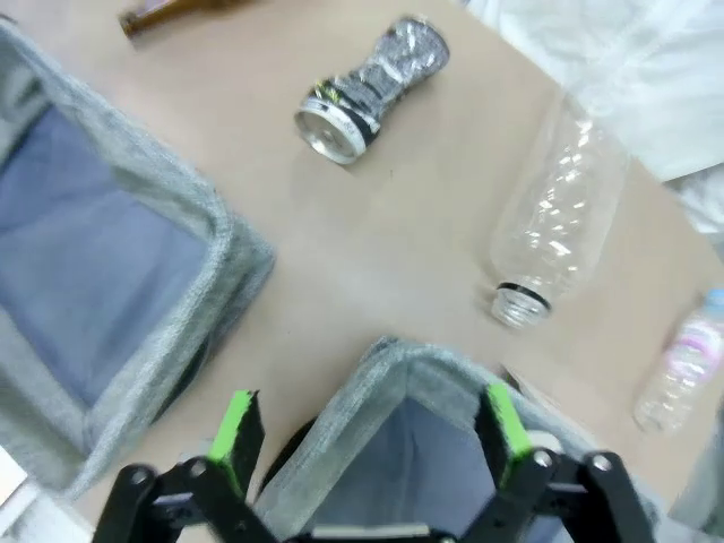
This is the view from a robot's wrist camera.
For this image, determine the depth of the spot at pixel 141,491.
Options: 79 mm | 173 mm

79 mm

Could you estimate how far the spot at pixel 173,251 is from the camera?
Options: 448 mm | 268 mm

268 mm

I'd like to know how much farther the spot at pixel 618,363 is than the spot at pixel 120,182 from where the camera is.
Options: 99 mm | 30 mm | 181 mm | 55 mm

55 mm

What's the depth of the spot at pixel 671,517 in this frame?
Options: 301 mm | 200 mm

301 mm

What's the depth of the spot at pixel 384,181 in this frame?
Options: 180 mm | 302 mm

302 mm

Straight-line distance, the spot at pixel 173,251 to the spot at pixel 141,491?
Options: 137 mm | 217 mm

217 mm

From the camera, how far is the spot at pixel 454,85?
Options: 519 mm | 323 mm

323 mm

